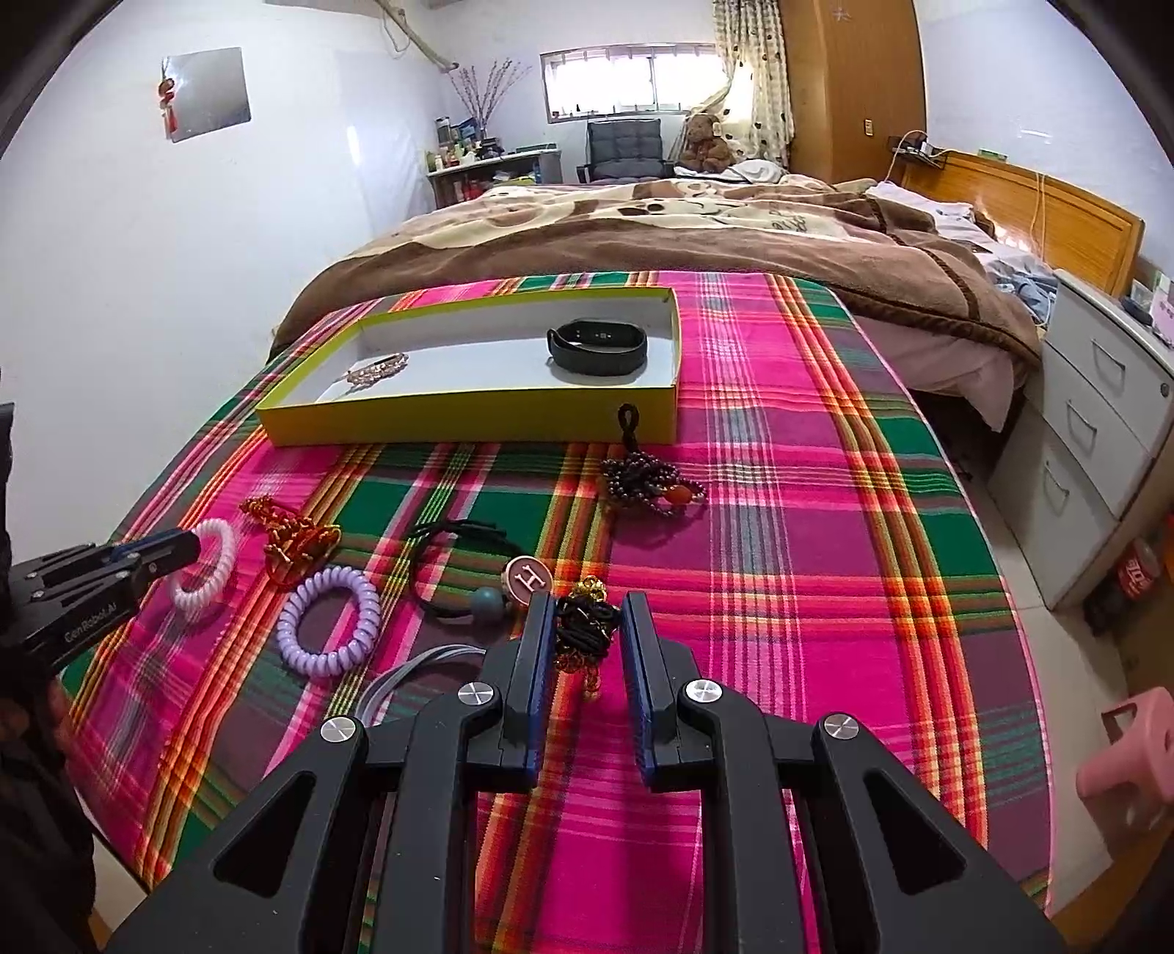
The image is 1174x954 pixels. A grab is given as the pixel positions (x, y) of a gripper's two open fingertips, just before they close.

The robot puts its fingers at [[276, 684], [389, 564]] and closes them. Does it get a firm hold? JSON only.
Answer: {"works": true}

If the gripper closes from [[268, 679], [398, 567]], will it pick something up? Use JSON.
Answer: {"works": true}

